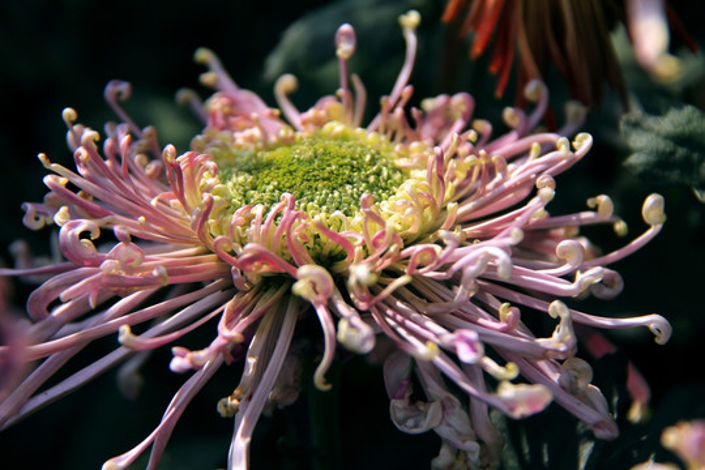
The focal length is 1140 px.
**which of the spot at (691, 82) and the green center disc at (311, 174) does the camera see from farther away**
the spot at (691, 82)

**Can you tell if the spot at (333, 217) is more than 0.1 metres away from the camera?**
yes

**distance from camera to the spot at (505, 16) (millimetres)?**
~205 millimetres

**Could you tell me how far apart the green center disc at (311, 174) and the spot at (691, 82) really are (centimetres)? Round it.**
~9 centimetres

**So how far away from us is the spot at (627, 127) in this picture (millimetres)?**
~197 millimetres

